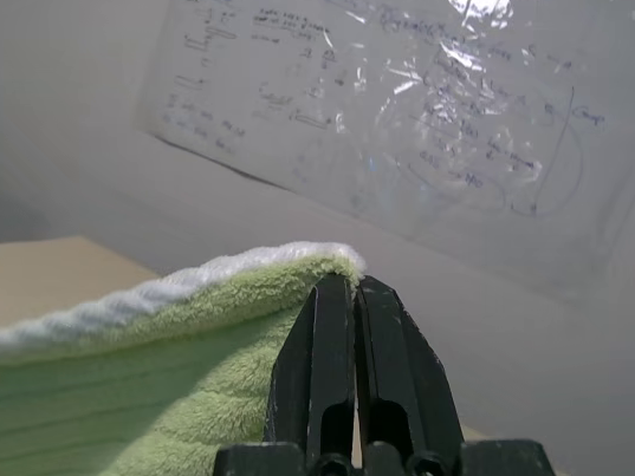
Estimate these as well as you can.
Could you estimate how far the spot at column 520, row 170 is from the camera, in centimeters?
From the lens, the spot at column 520, row 170 is about 100.5 centimeters away.

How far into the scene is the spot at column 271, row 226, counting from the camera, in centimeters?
The distance from the camera to the spot at column 271, row 226 is 114.5 centimeters.

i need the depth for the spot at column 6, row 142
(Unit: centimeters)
The spot at column 6, row 142 has a depth from the camera of 131.9 centimeters.

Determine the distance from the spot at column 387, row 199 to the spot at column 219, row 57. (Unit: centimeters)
The spot at column 387, row 199 and the spot at column 219, row 57 are 53.9 centimeters apart.

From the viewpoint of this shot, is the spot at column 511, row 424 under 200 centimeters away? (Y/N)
Y.

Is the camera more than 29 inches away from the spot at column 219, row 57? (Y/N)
Y.

